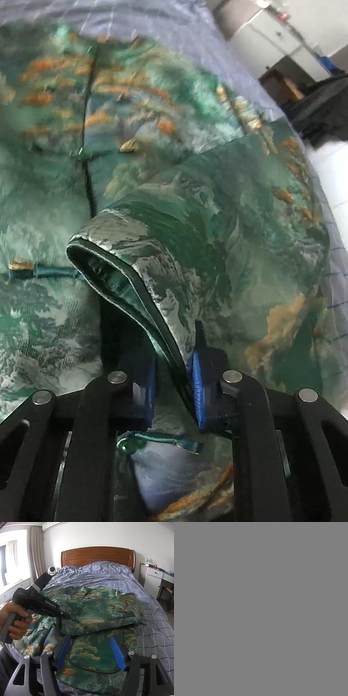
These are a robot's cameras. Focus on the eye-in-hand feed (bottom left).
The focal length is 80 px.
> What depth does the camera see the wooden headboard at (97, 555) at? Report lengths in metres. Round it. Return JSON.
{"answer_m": 1.62}
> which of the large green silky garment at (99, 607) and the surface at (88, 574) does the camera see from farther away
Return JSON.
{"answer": "surface at (88, 574)"}
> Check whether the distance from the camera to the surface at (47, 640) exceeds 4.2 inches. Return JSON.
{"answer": true}
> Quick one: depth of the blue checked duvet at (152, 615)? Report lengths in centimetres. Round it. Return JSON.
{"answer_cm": 31}
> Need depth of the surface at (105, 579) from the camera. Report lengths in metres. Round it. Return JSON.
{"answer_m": 0.93}
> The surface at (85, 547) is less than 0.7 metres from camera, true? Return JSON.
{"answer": false}
